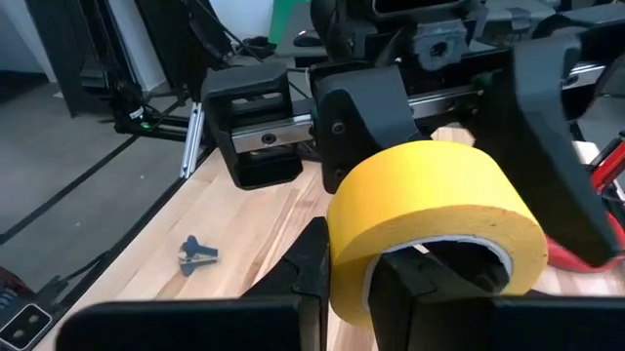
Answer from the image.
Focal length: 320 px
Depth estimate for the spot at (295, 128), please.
Approx. 5.3 inches.
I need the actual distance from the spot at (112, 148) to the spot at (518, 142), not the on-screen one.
Approx. 104.4 inches.
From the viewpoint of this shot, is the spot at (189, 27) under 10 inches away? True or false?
False.
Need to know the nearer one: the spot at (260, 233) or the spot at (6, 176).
The spot at (260, 233).
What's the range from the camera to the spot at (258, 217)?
Approx. 21.6 inches.
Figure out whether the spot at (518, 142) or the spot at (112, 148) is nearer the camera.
The spot at (518, 142).
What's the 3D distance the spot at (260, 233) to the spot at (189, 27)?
Approx. 14.5 inches.
